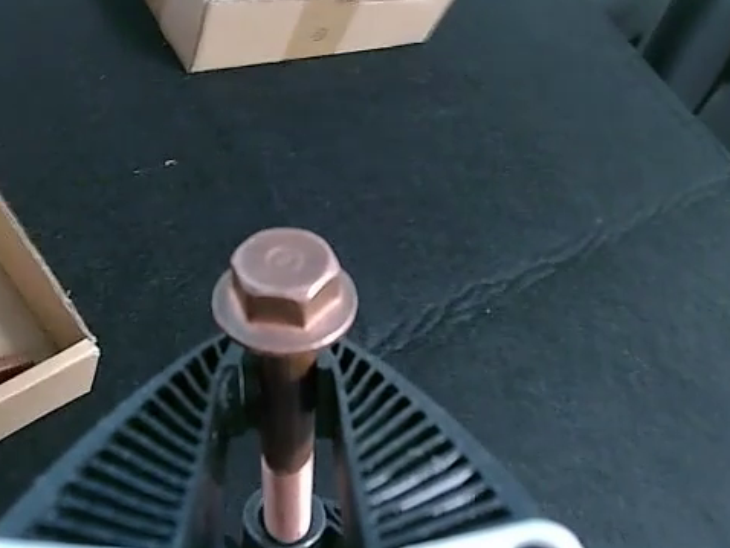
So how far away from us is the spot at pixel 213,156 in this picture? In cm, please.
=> About 33.7 cm.
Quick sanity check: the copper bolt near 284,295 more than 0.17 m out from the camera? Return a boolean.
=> false
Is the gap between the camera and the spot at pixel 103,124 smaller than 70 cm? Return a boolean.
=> true
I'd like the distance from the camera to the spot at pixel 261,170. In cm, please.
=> I'd say 34.4 cm.
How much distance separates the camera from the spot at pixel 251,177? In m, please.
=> Roughly 0.339 m.
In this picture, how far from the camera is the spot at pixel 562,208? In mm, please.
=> Approximately 420 mm.
